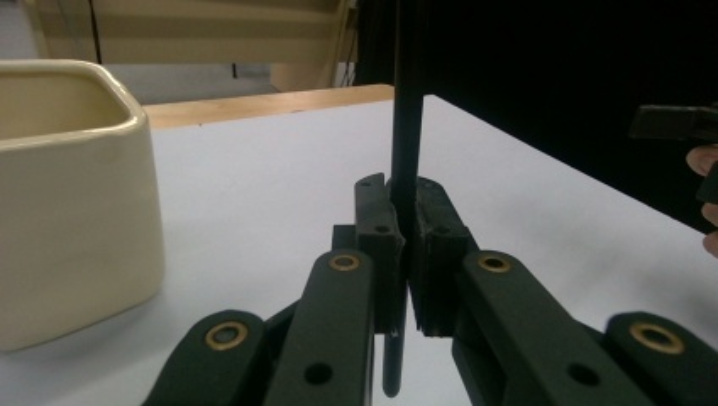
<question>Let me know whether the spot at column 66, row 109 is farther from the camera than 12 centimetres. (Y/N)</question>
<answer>Y</answer>
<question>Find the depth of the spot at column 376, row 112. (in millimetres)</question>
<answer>504</answer>
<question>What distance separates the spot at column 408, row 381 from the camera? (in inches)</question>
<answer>7.9</answer>
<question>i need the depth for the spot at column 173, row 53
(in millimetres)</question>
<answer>1415</answer>
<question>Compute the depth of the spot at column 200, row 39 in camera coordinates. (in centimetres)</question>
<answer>144.3</answer>
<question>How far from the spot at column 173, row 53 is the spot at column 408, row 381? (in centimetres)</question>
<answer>157.6</answer>
